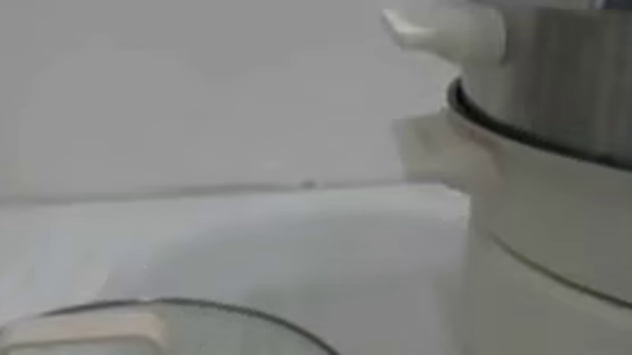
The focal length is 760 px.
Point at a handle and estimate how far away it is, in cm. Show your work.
Position in the image: (449, 28)
Edges: (385, 29), (504, 29)
Size in pixels = 504 − 385 = 119 px
Real size ≈ 5.0 cm
Distance from the camera = focal length × real size / size in pixels = 760 × 5.0 / 119 = 31.9 cm
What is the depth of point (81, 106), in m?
0.681
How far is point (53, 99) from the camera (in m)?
0.679
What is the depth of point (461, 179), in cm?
34.0
